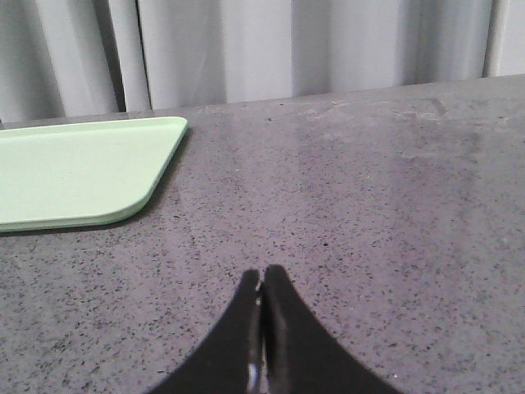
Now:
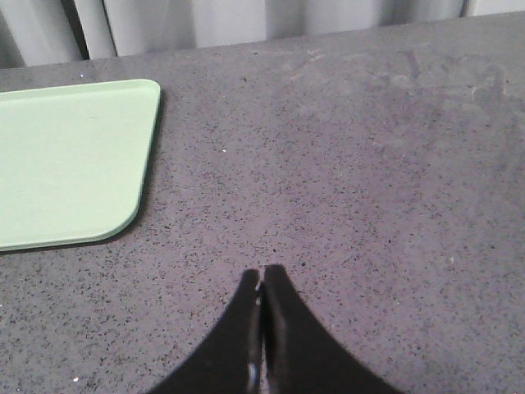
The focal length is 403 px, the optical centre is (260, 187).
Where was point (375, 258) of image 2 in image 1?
[411, 239]
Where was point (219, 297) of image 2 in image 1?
[226, 271]
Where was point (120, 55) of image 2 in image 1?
[154, 108]
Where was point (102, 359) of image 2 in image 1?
[79, 323]
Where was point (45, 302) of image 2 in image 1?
[30, 274]
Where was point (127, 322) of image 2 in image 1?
[116, 291]
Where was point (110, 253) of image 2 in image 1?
[111, 236]
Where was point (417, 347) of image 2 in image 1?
[473, 318]
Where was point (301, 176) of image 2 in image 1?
[324, 179]
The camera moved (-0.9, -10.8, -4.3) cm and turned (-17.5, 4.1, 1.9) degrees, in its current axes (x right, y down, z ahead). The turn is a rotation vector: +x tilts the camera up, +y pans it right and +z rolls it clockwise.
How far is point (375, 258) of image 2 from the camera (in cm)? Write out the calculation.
Same point in image 1: (411, 239)
Lens distortion: small
Corrected for the turn = (411, 239) rotated by (17.5, -4.1, -1.9) degrees = (380, 111)
Parallax in y = 111 - 258 = -147 px
Pixels from centre = 111 - 187 = -76 px
Depth = (focal length · move down - pixels from centre · move ahead) / parallax = (403 · (-10.8) - (-76) · (-4.3)) / (-147) = (-4352.4 - 326.8) / (-147) = -4679.2 / (-147) = 31.8 cm
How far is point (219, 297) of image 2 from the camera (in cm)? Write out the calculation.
Same point in image 1: (226, 271)
Lens distortion: small
Corrected for the turn = (226, 271) rotated by (17.5, -4.1, -1.9) degrees = (198, 148)
Parallax in y = 148 - 297 = -149 px
Pixels from centre = 148 - 187 = -39 px
Depth = (focal length · move down - pixels from centre · move ahead) / parallax = (403 · (-10.8) - (-39) · (-4.3)) / (-149) = (-4352.4 - 167.7) / (-149) = -4520.1 / (-149) = 30.3 cm
